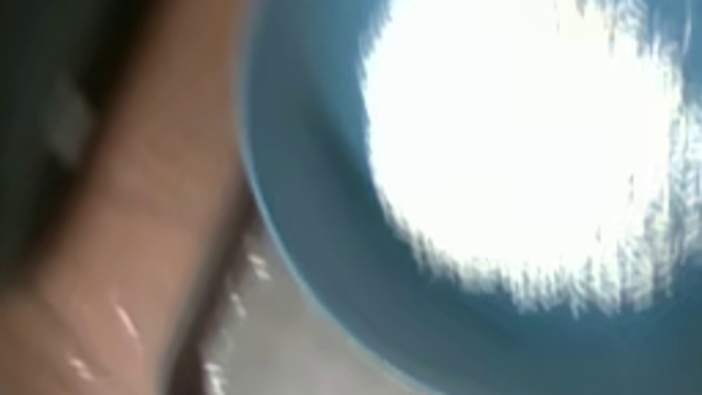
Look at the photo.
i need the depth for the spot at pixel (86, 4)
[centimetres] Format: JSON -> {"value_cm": 36.0}
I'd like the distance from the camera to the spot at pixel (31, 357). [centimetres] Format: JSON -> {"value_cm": 37.7}
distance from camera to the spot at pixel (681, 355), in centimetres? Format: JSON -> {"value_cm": 26.8}
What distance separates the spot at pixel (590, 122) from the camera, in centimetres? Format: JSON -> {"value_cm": 29.1}
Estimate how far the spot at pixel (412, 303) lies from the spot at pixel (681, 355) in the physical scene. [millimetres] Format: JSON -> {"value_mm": 85}
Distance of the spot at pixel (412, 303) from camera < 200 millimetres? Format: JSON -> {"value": false}
